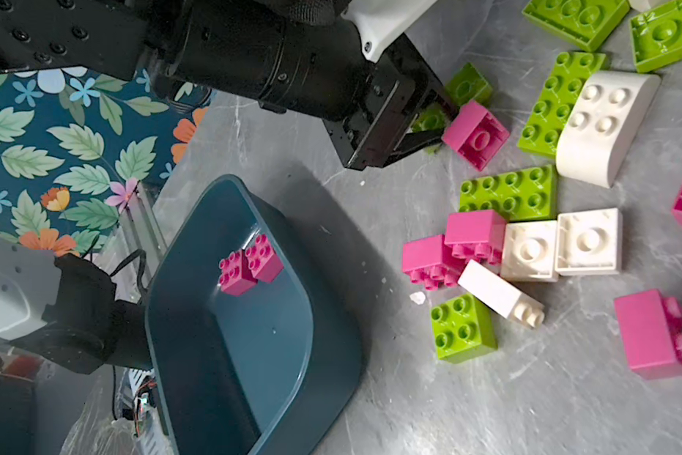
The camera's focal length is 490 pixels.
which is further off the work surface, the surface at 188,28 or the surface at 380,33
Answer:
The surface at 188,28.
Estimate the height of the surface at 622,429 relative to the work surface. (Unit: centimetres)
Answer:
0.0 centimetres.
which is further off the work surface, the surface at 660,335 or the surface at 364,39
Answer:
The surface at 364,39.
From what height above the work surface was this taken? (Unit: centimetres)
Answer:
27.3 centimetres.
